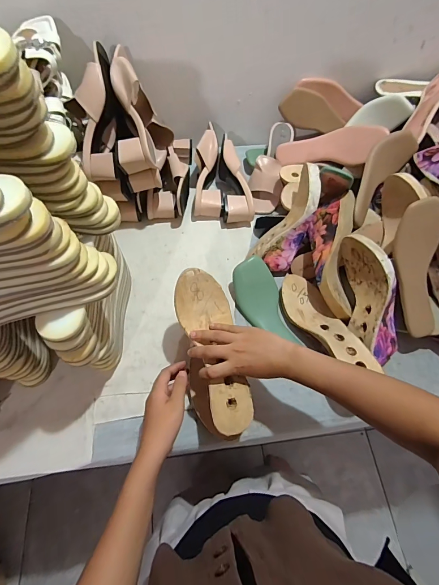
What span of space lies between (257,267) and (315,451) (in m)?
0.841

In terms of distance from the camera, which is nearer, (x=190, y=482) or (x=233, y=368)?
(x=233, y=368)

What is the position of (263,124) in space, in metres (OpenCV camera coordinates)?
(0.112, -0.430, 0.780)

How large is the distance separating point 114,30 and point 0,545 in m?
1.374

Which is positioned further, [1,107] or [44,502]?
[44,502]

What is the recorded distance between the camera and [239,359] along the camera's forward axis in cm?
44.8

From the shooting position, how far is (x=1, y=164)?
0.293 metres

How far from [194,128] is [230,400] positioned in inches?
24.41

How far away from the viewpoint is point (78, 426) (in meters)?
0.519

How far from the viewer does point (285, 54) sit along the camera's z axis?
0.634 meters

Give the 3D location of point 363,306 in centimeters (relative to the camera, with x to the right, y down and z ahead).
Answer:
(25.9, 2.3, 57.6)

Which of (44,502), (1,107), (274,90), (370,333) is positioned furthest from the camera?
(44,502)

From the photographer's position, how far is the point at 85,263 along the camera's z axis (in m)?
0.337

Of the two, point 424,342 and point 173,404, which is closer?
point 173,404

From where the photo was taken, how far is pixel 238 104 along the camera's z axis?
0.720 meters

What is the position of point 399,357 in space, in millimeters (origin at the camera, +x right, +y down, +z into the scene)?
(329, 116, 595)

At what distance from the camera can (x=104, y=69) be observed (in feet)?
1.708

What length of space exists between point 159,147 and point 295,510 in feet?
2.223

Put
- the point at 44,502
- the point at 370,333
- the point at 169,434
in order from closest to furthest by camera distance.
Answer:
the point at 169,434
the point at 370,333
the point at 44,502

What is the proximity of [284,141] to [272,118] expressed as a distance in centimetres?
7.8

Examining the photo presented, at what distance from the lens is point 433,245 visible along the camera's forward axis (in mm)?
548

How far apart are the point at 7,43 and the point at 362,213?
583 millimetres

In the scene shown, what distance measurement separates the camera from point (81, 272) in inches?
13.05
